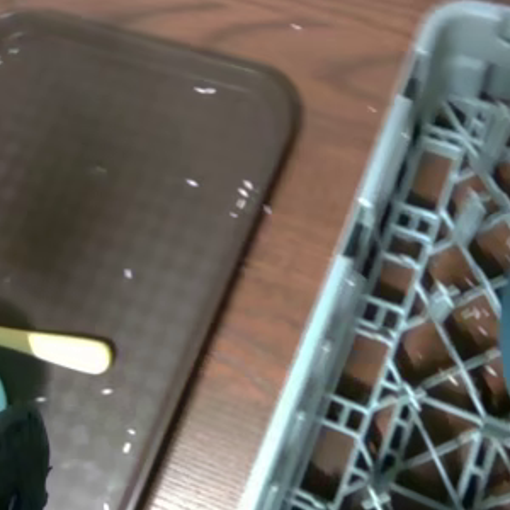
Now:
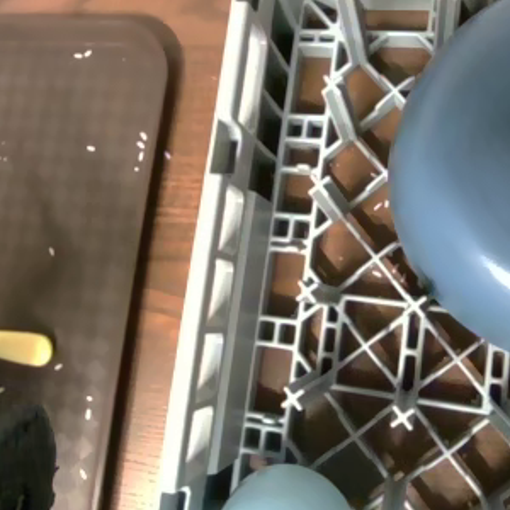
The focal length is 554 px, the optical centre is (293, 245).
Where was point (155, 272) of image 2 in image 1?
[229, 322]
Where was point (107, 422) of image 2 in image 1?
[148, 462]
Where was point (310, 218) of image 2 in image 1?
[402, 311]
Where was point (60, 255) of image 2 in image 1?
[135, 280]
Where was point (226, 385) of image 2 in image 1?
[294, 459]
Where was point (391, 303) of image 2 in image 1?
[465, 415]
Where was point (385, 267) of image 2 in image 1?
[468, 378]
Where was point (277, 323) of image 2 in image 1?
[347, 407]
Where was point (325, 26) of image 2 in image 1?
[453, 128]
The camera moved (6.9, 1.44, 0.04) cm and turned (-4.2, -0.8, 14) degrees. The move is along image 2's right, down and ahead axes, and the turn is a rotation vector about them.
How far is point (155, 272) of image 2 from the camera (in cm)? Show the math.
Same point in image 1: (229, 322)
Lens distortion: small
Without the rotation = (229, 322) rotated by (4.2, 0.8, -14) degrees = (253, 293)
Parallax in x = 253 - 155 = 98 px
Pixels from centre = 253 - 293 = -40 px
Depth = (focal length * move right - pixels from centre * move ahead) / parallax = (554 * 6.9 - (-40) * 0.04) / 98 = (3822.6 - (-1.6)) / 98 = 3824.2 / 98 = 39.0 cm
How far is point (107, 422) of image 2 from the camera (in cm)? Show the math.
Same point in image 1: (148, 462)
Lens distortion: small
Without the rotation = (148, 462) rotated by (4.2, 0.8, -14) degrees = (210, 443)
Parallax in x = 210 - 107 = 103 px
Pixels from centre = 210 - 293 = -83 px
Depth = (focal length * move right - pixels from centre * move ahead) / parallax = (554 * 6.9 - (-83) * 0.04) / 103 = (3822.6 - (-3.32)) / 103 = 3825.92 / 103 = 37.1 cm
